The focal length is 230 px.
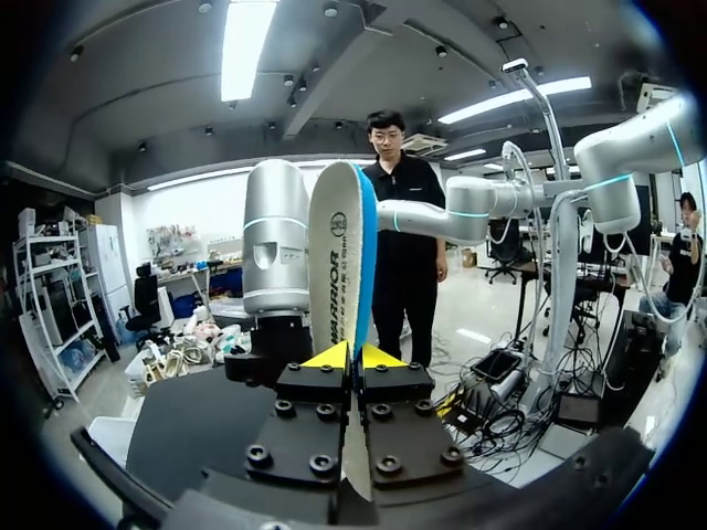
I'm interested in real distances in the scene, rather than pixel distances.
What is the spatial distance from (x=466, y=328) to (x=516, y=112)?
176.34 inches

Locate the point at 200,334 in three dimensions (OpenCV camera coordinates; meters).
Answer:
(-0.990, 0.475, 1.197)

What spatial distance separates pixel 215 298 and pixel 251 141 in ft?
10.359

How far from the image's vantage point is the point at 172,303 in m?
3.331

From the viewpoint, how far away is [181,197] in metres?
3.672

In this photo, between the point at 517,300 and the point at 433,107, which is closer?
the point at 517,300

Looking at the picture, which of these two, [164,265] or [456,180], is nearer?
[456,180]

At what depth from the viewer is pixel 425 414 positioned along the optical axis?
63 millimetres

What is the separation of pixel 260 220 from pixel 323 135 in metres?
5.213

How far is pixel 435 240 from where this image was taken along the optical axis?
47.40 inches

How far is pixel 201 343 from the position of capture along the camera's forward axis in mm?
1110

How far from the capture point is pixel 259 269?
10.75 inches

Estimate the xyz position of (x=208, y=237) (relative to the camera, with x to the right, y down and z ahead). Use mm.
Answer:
(-2944, -434, 3992)

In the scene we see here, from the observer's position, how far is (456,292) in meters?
3.090

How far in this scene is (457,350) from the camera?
1771 mm

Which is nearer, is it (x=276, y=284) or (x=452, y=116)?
(x=276, y=284)

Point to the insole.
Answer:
(344, 260)

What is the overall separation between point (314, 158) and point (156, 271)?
13.258ft
